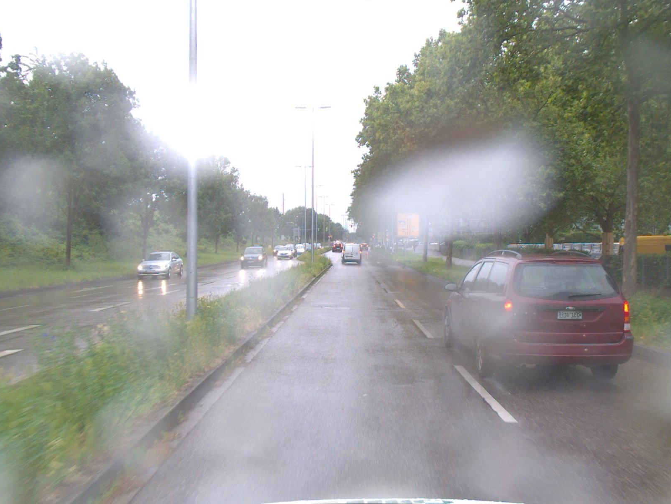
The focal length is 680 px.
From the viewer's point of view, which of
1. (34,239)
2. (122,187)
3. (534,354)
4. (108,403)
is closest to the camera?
(108,403)

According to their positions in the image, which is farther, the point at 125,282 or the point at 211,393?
the point at 125,282

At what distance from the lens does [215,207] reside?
70742 mm

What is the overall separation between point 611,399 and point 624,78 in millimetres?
9984

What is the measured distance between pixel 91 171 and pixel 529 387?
39.6 metres

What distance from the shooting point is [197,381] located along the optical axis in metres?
7.00

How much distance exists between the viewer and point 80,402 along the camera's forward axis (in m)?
4.35

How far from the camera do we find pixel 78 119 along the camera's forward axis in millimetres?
38065

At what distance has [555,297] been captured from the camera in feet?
22.7

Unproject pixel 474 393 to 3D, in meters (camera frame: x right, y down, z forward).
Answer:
(1.48, 1.43, 7.11)

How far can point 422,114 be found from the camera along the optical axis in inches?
1099

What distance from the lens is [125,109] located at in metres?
39.7

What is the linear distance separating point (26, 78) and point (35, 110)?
2.07 metres

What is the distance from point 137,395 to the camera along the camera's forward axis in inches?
187

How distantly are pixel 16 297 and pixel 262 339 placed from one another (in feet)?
61.6

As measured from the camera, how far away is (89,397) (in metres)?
5.18

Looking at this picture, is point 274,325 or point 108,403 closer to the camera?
point 108,403

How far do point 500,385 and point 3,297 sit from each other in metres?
22.4

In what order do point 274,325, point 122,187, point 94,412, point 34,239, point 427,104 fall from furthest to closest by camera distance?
point 34,239, point 122,187, point 427,104, point 274,325, point 94,412

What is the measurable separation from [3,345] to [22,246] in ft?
119

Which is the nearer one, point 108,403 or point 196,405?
point 108,403

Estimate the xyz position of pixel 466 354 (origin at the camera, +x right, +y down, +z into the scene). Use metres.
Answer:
(1.70, 1.26, 8.74)

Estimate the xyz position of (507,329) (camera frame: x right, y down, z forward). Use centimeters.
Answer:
(183, 78, 715)
